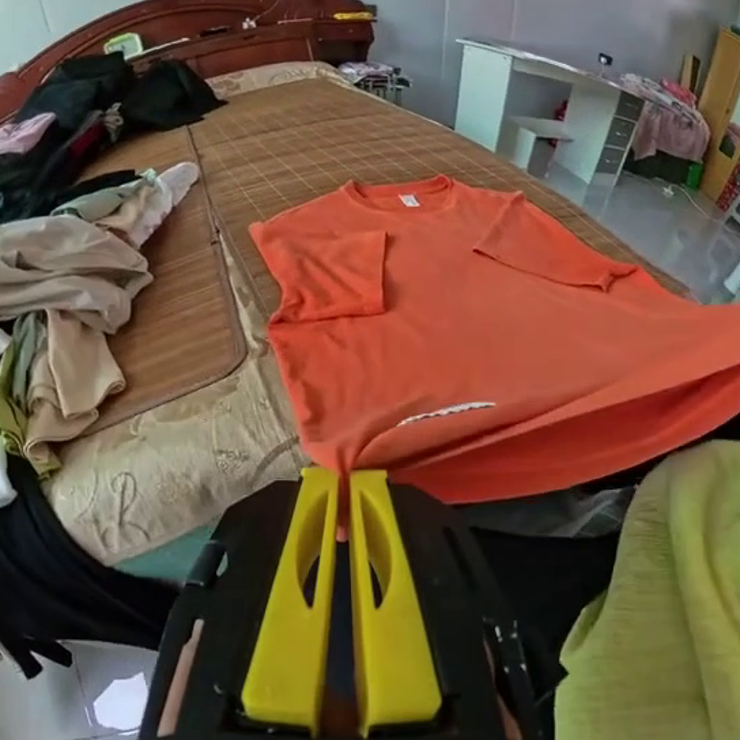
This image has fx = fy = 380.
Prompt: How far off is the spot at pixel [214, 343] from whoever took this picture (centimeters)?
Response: 66.5 centimeters

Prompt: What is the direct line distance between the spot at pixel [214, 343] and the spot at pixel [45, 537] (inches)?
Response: 16.7 inches

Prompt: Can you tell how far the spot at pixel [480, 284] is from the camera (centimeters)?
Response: 77.3 centimeters

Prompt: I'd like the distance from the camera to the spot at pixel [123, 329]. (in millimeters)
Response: 704 millimeters

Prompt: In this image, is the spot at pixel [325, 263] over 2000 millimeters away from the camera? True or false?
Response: false

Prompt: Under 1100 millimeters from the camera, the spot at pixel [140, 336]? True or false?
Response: true

